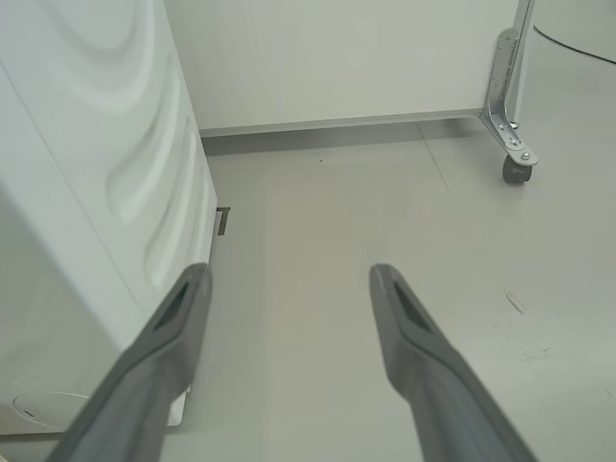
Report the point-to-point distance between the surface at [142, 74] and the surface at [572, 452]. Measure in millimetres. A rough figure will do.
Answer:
Roughly 652 mm.
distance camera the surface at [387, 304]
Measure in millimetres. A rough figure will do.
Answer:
Roughly 102 mm.
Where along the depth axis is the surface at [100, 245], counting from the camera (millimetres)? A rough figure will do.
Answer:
Roughly 316 mm.
